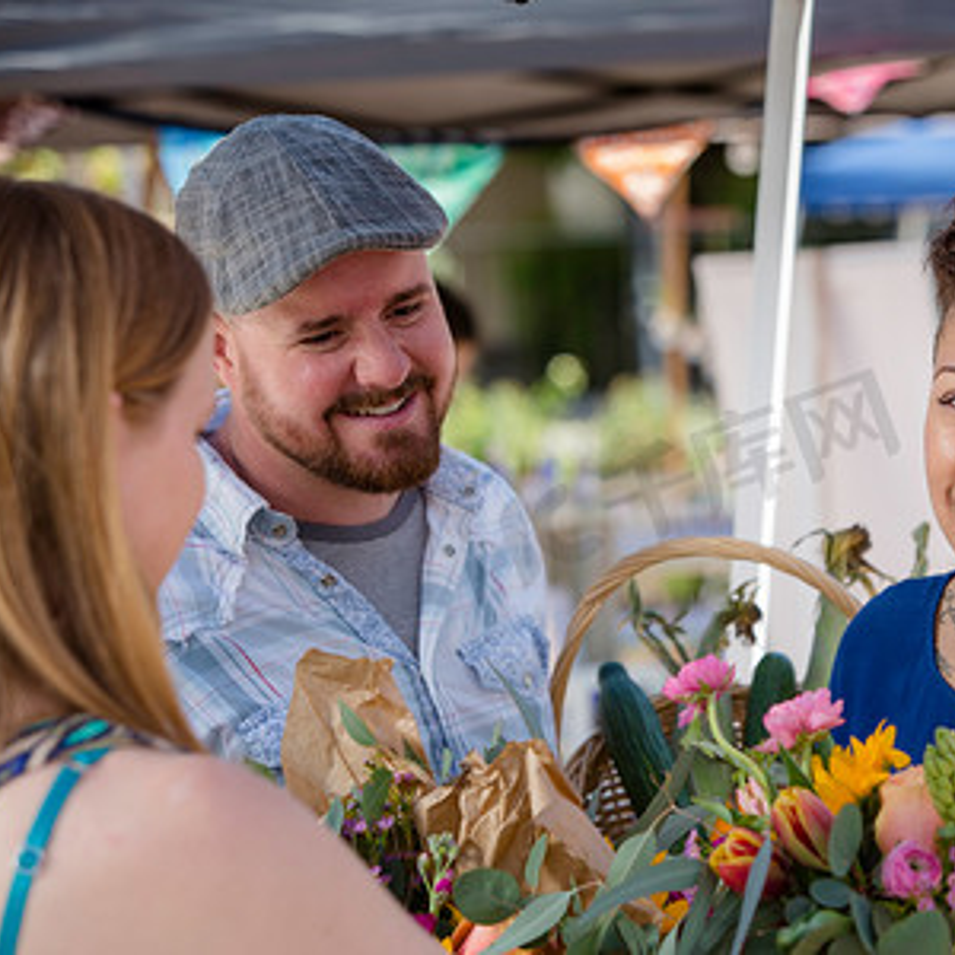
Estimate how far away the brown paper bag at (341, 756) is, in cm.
131.5
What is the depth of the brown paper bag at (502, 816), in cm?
118.4
